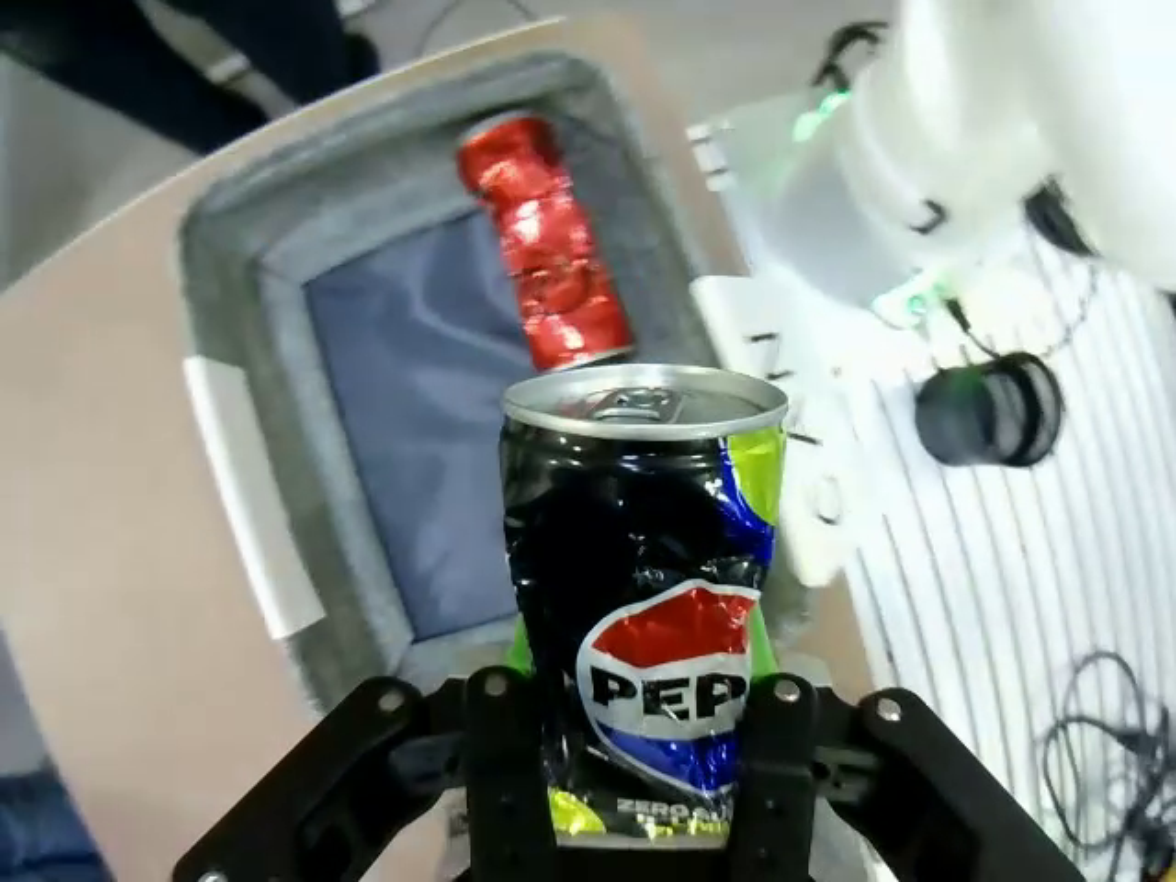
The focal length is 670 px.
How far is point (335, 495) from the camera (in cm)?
34.2
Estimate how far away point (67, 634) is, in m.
0.322
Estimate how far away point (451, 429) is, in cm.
35.9
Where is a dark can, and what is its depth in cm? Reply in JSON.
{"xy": [644, 469], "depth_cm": 10.1}
